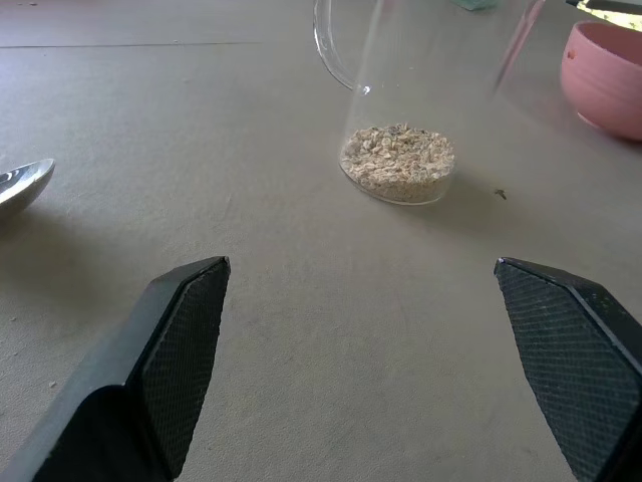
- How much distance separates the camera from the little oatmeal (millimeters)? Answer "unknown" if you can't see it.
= 216
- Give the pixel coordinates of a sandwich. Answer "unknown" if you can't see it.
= unknown
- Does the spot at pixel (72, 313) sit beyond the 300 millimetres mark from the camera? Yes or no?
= no
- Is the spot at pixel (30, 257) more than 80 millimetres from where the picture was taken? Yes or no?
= yes
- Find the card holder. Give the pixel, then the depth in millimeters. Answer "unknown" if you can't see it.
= unknown
